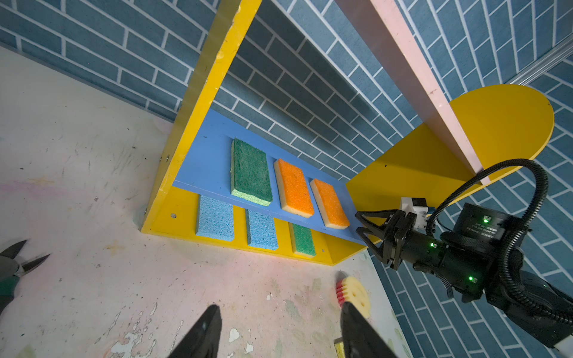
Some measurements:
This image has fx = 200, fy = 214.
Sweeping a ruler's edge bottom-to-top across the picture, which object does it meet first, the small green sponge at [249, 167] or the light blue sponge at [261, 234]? The light blue sponge
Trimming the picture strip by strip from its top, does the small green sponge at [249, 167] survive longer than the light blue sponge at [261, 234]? No
